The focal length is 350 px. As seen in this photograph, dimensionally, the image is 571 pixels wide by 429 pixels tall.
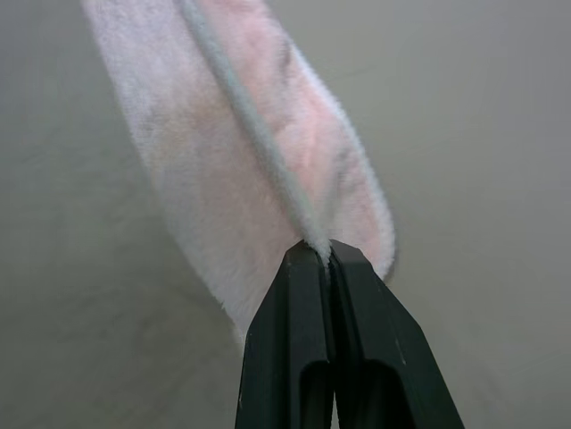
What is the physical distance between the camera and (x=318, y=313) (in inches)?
2.56

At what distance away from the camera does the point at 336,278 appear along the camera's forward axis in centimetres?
7.4

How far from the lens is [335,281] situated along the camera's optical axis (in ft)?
0.245

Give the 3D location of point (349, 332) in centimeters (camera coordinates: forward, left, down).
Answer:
(6.4, -1.2, 2.1)

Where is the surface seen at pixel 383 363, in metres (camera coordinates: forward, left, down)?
(0.058, -0.017, 0.025)

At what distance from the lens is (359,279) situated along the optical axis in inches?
2.87

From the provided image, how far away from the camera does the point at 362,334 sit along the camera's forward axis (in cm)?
6.2

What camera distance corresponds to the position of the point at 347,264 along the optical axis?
0.251 feet

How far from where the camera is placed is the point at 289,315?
6.4 cm

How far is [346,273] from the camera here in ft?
0.242

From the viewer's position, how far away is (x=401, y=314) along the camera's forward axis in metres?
0.068
